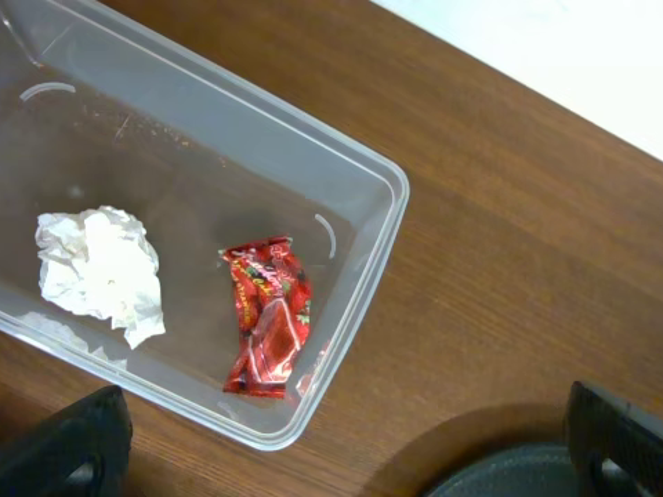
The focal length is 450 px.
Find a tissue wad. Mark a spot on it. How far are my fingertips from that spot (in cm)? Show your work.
Where the fingertips would meet: pixel (347, 408), depth ≈ 9.5 cm
Tissue wad: pixel (102, 269), depth ≈ 28.7 cm
Ahead = object depth − fingertip depth = 28.7 − 9.5 = 19.2 cm
Right of the fingertips ≈ -15.9 cm
Down from the fingertips ≈ -2.1 cm
Straight-line distance = √(ahead² + right² + down²) = √(19.2² + (-15.9)² + (-2.1)²) = 25.0 cm
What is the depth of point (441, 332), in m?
0.37
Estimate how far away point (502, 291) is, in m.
0.39
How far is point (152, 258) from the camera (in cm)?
29.9
